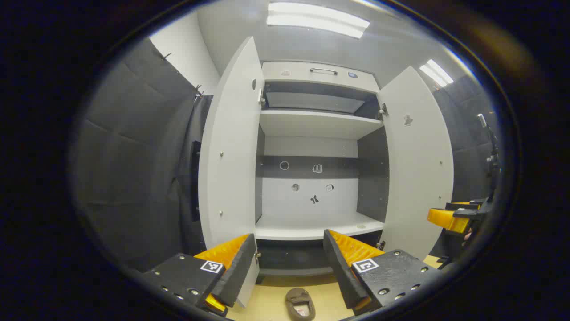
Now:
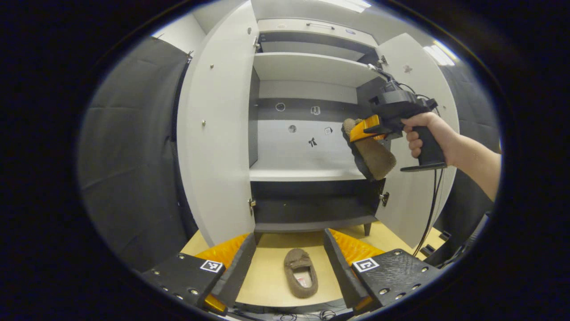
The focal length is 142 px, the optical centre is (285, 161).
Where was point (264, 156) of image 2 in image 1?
[268, 215]
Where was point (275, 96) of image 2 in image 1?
[280, 154]
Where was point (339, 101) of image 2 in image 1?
[340, 157]
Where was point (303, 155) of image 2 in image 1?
[305, 213]
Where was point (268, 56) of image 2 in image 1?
[273, 115]
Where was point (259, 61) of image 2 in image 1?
[264, 118]
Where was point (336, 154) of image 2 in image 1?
[336, 212]
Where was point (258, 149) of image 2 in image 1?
[263, 207]
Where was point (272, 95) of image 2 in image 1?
[277, 153]
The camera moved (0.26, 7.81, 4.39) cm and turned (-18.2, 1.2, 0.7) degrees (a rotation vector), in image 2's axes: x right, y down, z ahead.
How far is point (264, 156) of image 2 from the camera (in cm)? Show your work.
In image 1: (268, 215)
Lens distortion: too large to triangulate
Estimated depth ≈ 58.6 cm
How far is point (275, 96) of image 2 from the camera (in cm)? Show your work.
In image 1: (280, 154)
Lens distortion: too large to triangulate
Estimated depth ≈ 52.5 cm
